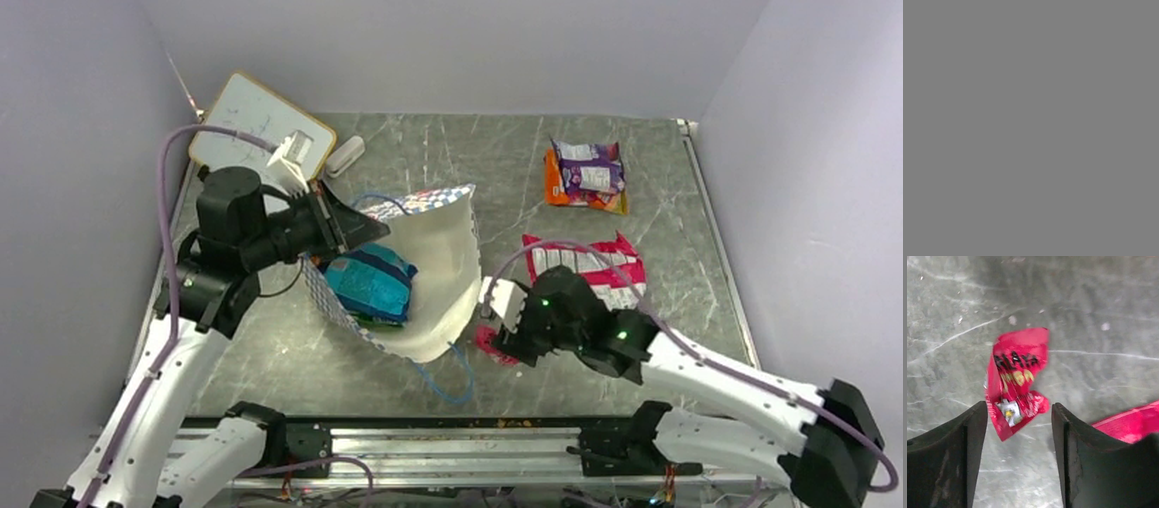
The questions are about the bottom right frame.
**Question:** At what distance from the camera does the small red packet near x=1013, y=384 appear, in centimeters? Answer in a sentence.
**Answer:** The small red packet near x=1013, y=384 is at a depth of 15.8 cm.

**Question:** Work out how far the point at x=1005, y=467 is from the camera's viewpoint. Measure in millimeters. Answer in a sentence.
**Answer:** The distance between the lens and the point at x=1005, y=467 is 214 mm.

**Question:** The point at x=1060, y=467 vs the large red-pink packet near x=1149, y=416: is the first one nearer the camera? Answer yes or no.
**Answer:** yes

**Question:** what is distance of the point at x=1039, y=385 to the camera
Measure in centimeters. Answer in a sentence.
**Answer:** In camera coordinates, the point at x=1039, y=385 has a depth of 20.6 cm.

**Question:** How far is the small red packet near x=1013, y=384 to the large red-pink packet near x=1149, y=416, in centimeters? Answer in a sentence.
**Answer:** The distance from the small red packet near x=1013, y=384 to the large red-pink packet near x=1149, y=416 is 14.4 cm.

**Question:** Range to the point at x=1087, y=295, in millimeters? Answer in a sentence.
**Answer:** Looking through the camera, the point at x=1087, y=295 is about 201 mm away.

